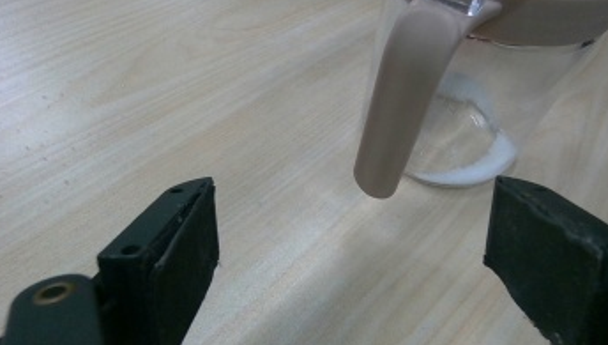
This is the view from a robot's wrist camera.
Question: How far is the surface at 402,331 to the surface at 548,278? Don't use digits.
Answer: seven centimetres

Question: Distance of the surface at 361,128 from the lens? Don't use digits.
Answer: nineteen centimetres

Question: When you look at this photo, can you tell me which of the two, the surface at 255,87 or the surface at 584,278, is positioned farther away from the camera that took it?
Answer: the surface at 255,87

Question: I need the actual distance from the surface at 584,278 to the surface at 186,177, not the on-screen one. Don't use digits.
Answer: fifteen centimetres

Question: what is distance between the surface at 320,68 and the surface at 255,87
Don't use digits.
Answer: four centimetres

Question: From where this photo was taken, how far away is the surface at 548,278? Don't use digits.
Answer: seven centimetres

